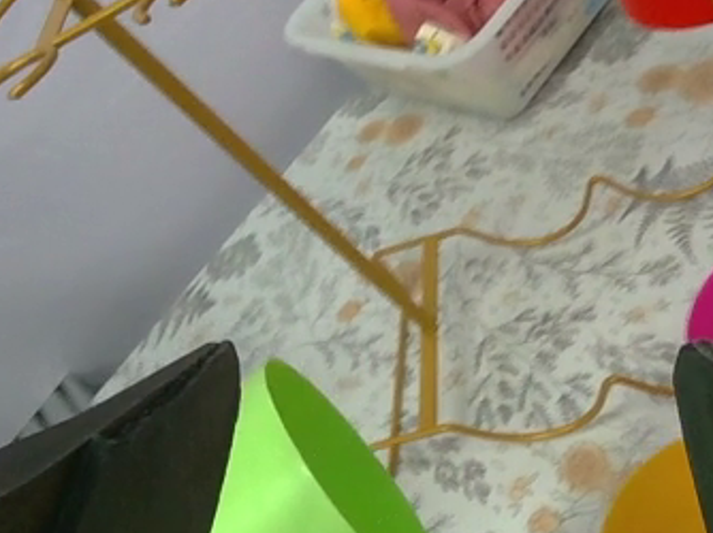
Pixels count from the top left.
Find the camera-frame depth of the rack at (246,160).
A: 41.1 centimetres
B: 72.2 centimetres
A: 41.1 centimetres
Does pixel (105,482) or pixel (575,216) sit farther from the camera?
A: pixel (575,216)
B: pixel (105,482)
A: pixel (575,216)
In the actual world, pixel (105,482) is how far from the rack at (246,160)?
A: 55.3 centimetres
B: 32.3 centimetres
B: 32.3 centimetres
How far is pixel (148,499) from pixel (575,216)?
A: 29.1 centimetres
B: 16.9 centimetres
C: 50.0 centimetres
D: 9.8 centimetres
C: 50.0 centimetres
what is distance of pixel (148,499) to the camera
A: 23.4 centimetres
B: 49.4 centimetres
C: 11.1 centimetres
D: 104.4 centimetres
C: 11.1 centimetres
